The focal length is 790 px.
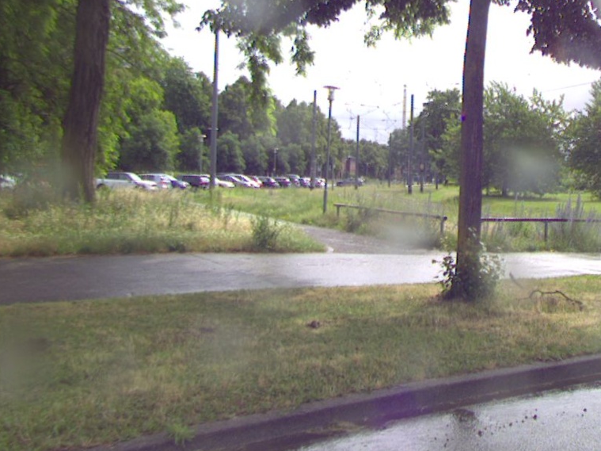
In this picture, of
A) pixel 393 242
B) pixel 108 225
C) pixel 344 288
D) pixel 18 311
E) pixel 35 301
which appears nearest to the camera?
pixel 18 311

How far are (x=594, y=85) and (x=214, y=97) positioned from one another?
28.4m

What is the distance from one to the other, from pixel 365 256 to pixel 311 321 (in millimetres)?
6661

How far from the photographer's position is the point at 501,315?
7.95 metres

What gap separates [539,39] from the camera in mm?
10381

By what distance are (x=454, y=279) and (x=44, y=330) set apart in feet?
13.9

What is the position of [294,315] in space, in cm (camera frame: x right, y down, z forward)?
(-3, 91, 845)

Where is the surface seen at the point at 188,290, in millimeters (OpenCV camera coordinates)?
(-1321, 749, 9845)

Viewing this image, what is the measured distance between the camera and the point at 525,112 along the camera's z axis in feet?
182

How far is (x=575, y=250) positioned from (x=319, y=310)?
35.2 ft

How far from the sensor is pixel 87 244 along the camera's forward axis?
13.4 metres

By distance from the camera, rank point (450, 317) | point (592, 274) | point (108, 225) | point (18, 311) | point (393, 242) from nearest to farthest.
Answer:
point (450, 317) → point (18, 311) → point (592, 274) → point (108, 225) → point (393, 242)

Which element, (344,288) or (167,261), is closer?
(344,288)

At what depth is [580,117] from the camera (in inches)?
2138

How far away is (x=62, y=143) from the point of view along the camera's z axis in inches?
664

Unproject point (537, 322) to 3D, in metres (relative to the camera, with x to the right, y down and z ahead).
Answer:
(2.35, 0.94, 7.61)

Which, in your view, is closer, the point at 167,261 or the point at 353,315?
the point at 353,315

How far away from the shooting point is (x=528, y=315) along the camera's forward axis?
7.98m

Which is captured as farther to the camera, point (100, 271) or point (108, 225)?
point (108, 225)

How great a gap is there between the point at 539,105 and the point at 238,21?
52.7 m

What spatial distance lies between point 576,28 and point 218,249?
7525 mm

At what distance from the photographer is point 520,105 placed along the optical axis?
183 feet

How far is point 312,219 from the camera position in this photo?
2464cm
